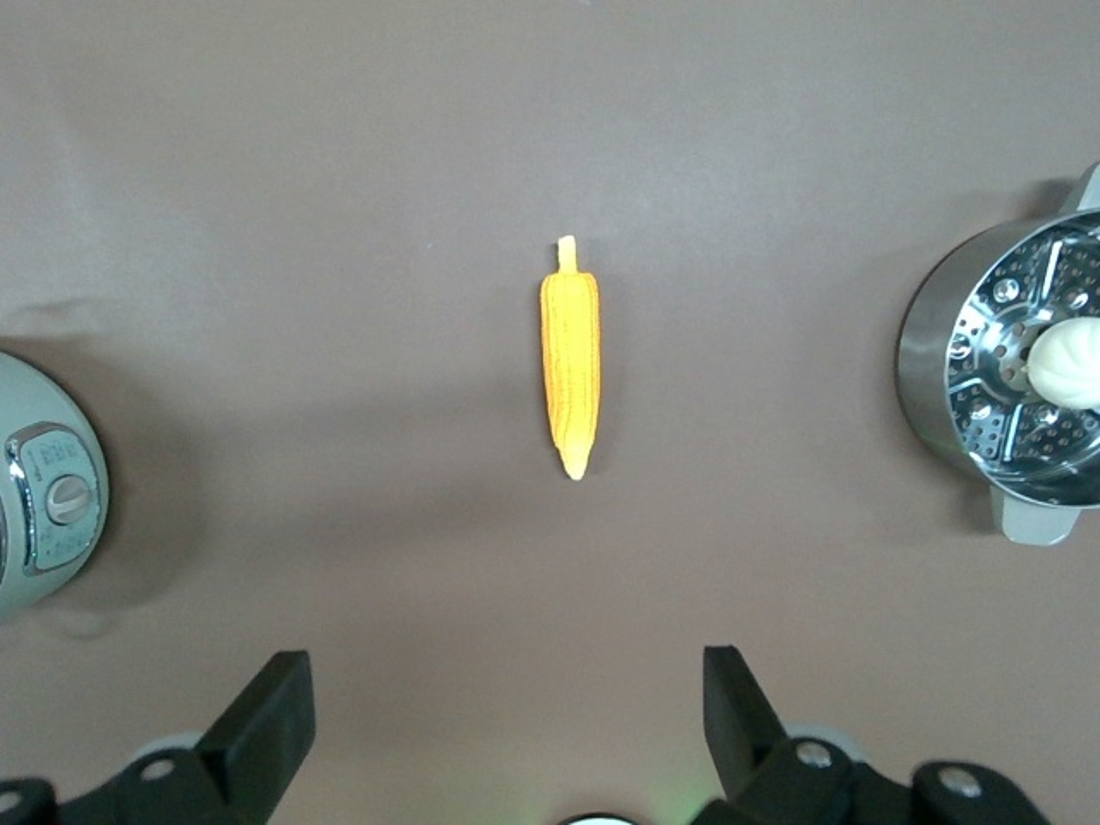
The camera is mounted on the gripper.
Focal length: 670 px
How long is the corn in actual size?
20.6 centimeters
For a two-finger grasp, how wide is the corn?
4.9 centimeters
How far is the corn from me, looking through this camera?
54.4 centimeters
